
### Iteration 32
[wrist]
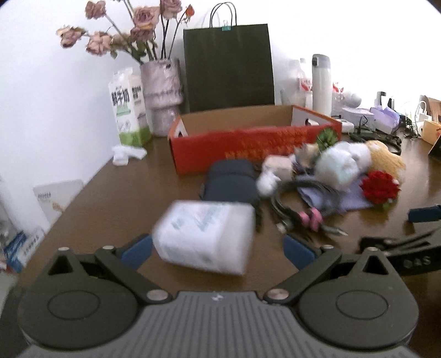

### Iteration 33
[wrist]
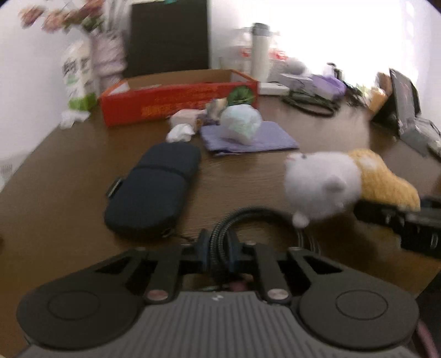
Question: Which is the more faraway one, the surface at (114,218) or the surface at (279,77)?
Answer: the surface at (279,77)

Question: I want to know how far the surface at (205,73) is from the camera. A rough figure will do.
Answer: 55 cm

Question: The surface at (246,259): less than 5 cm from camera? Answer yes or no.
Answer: no

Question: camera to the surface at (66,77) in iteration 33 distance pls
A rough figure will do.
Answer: 43 cm

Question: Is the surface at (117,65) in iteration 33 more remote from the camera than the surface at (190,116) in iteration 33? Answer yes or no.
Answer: yes

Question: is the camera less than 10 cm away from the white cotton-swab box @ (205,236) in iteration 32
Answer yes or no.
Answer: no

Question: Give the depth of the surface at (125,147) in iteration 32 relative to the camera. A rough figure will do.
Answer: 48 cm

